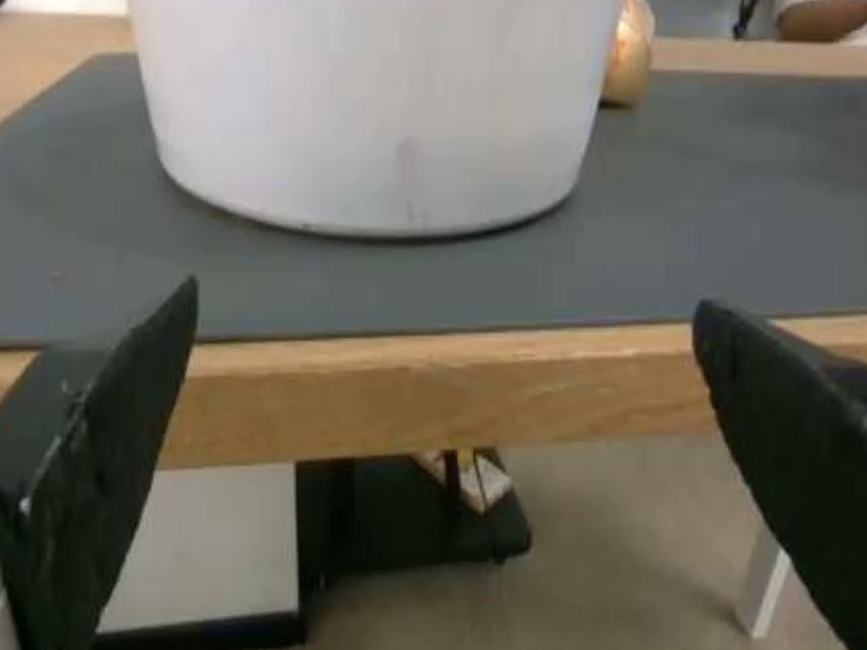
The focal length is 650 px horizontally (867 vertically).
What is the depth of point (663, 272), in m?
0.252
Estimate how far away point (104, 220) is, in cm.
25.4
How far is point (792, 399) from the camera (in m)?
0.098
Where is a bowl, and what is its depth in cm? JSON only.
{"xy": [369, 39], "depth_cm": 20.7}
